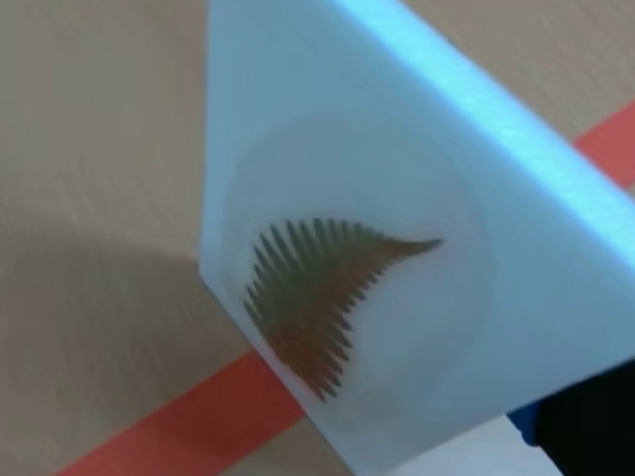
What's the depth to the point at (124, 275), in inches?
I'd say 6.5 in.
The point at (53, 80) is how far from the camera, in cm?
I'd say 18.5 cm.
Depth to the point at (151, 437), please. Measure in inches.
The camera is 5.9 in from the point at (151, 437).
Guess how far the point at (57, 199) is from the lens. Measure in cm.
I'd say 17.0 cm.
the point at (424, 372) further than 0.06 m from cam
Yes.
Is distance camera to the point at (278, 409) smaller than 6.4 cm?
No.
